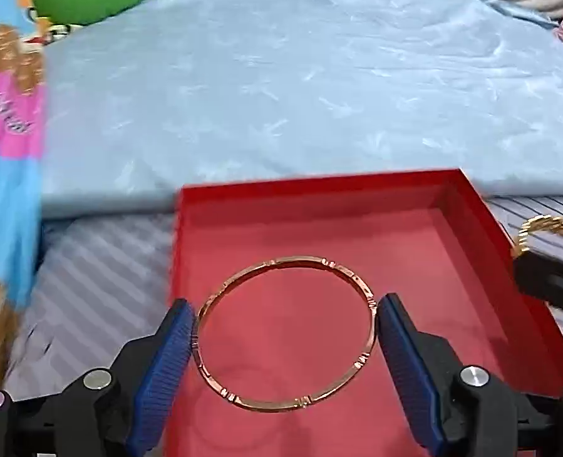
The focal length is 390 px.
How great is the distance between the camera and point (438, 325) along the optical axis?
259 millimetres

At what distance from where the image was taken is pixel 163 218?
13.07 inches

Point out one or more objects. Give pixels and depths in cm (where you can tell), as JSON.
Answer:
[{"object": "cuff", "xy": [548, 227]}, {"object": "thin rose-gold bangle", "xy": [348, 277]}, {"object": "shallow red box", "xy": [501, 271], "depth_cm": 25.6}, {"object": "light blue folded blanket", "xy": [345, 77], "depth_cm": 45.4}]

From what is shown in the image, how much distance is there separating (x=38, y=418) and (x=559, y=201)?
468 millimetres

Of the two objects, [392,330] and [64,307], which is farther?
[64,307]

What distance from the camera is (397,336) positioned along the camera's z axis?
0.10m

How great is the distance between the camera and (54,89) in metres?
0.43

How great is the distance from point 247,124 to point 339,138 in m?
0.09

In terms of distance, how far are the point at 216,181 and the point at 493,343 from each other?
25.2 cm

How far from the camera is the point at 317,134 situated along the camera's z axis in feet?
1.20

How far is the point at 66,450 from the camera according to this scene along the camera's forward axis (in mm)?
52

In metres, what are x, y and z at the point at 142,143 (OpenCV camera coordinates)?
(-0.133, -0.081, 0.346)

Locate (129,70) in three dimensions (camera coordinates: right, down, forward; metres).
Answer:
(-0.209, -0.213, 0.466)

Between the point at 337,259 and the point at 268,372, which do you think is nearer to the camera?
the point at 268,372

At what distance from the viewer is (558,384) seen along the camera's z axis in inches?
7.41

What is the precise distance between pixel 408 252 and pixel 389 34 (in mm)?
464

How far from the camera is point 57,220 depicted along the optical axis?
0.32 metres

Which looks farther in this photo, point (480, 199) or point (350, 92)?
point (350, 92)
